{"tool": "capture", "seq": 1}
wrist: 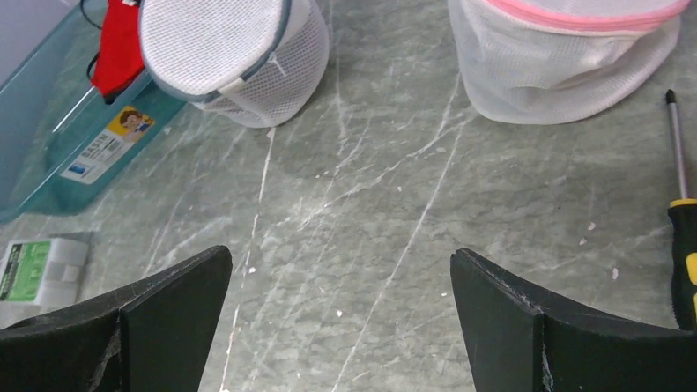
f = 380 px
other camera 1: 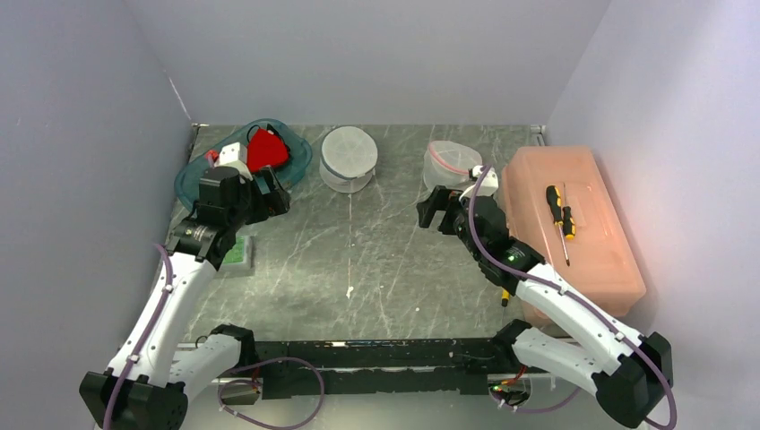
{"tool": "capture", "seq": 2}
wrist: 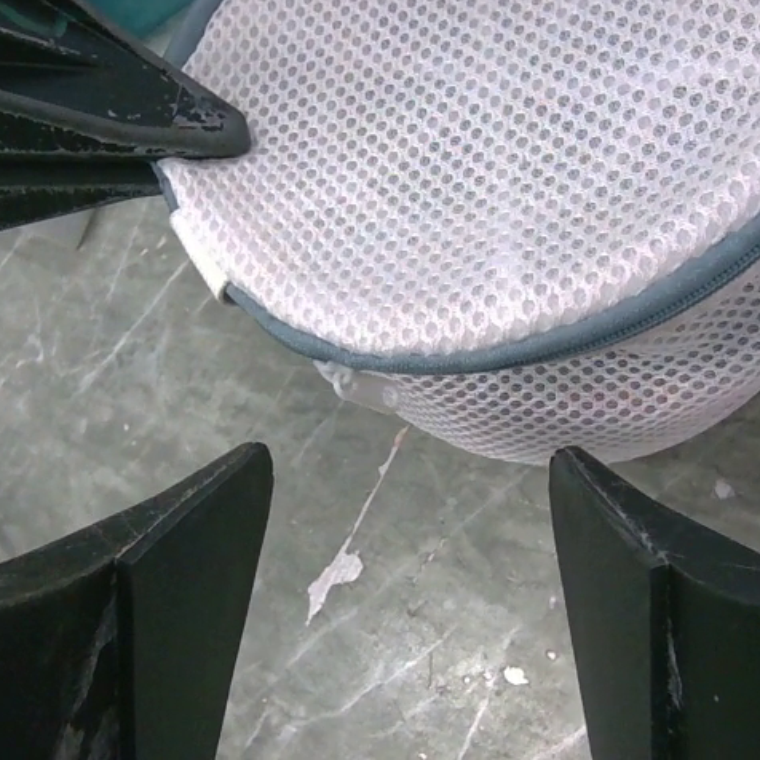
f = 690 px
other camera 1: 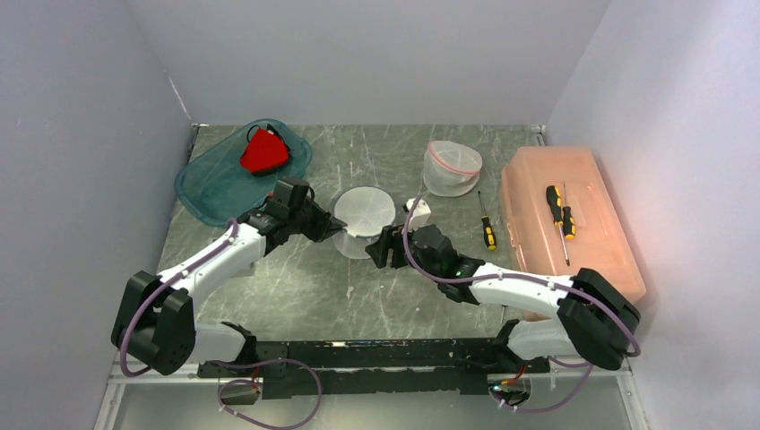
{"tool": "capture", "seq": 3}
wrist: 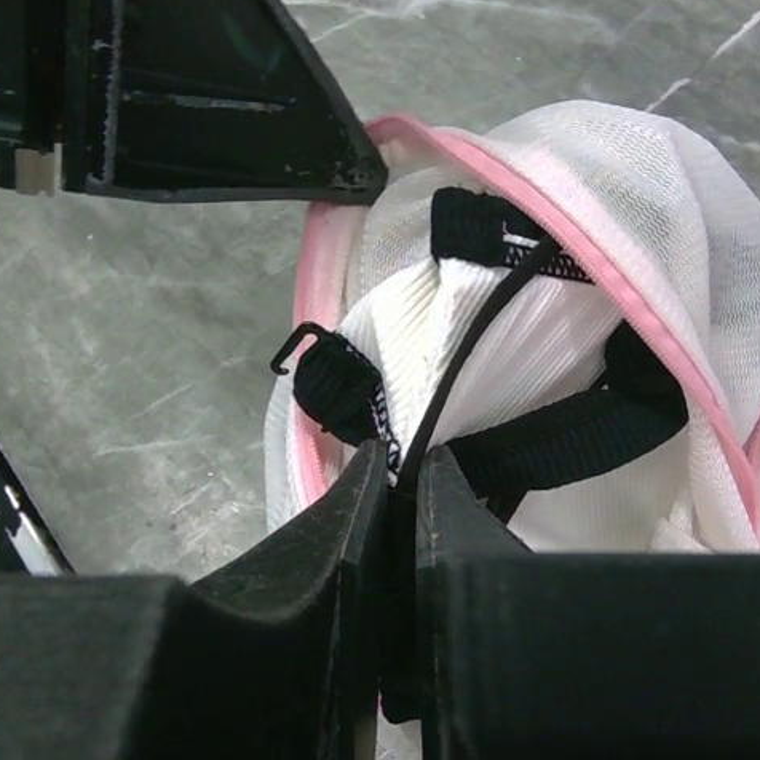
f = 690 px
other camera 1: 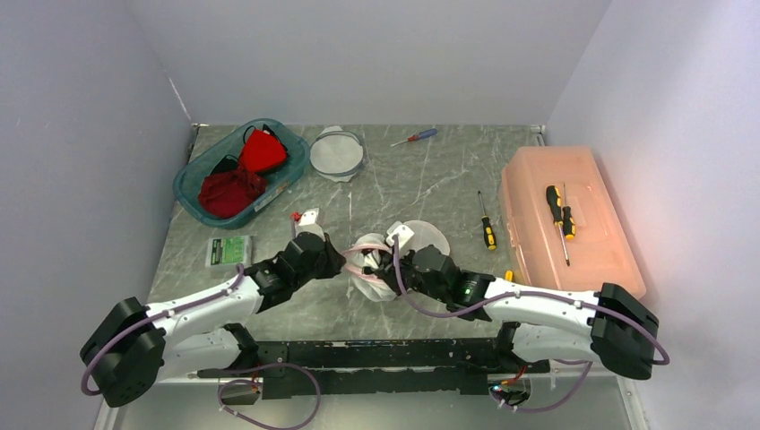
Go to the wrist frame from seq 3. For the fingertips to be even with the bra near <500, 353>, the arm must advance 1.4 cm.
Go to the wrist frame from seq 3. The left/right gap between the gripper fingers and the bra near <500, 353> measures 1.9 cm right.
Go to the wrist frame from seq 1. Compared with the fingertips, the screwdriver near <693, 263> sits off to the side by 23.0 cm right.
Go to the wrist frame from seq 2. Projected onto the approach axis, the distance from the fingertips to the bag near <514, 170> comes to 4.2 cm.
